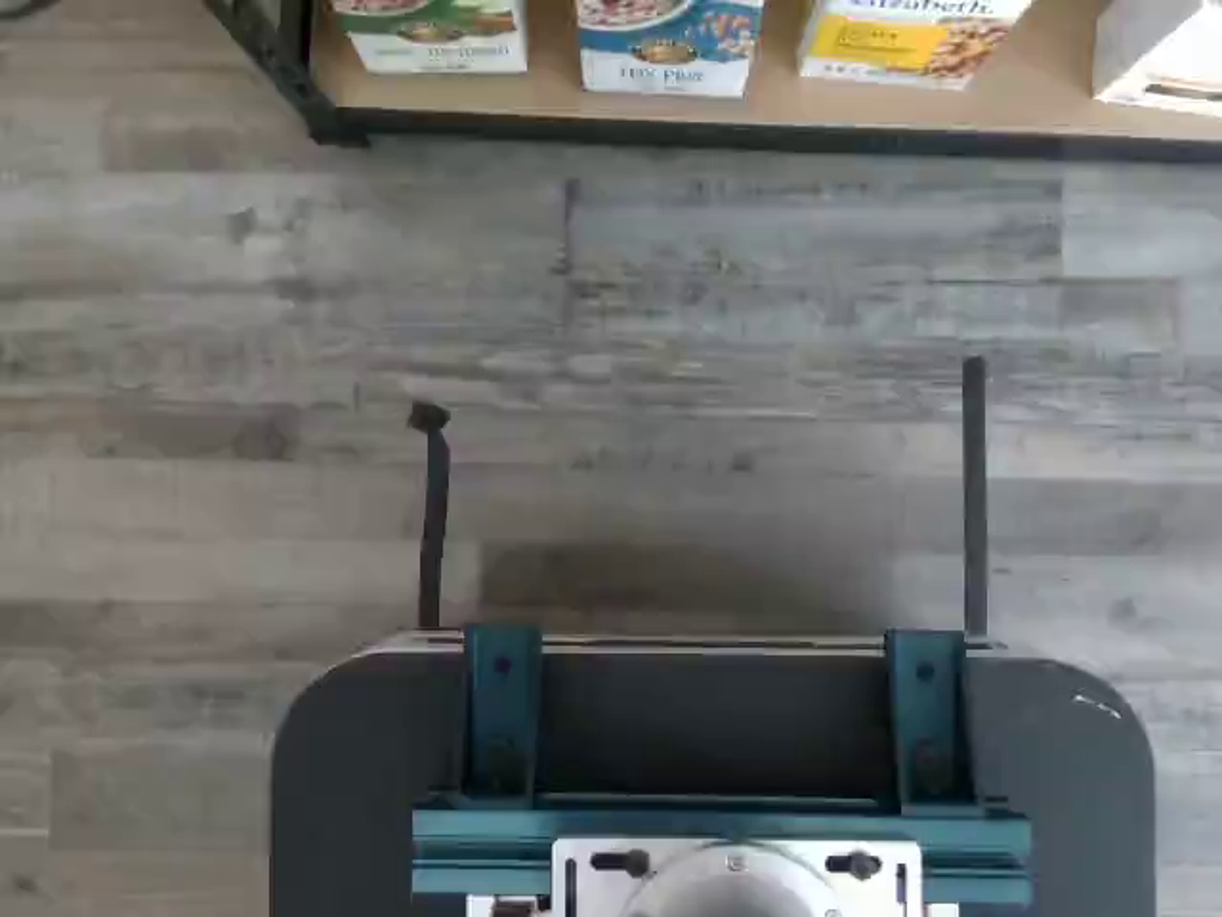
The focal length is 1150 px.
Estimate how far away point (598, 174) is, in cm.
99.3
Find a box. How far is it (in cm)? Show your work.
Pixel: (401, 37)
Edges: (350, 36), (524, 36)
Size in pixels = 524 - 350 = 174 px
Actual size ≈ 12.5 cm
Distance from the camera = focal length × actual size / size in pixels = 1150 × 12.5 / 174 = 82.6 cm
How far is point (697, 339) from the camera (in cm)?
98.7
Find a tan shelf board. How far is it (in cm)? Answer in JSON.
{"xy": [1033, 90], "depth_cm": 92.0}
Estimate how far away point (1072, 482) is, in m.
0.98
